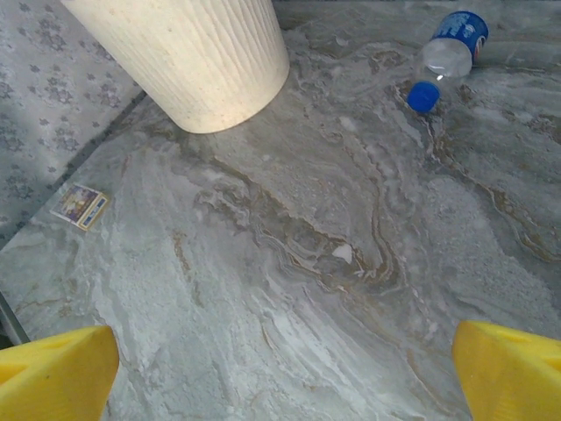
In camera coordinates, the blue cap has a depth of 0.370 metres.
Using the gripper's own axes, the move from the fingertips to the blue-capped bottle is 0.184 metres to the right, 0.064 metres up and 0.341 metres forward.
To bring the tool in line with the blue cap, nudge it right.
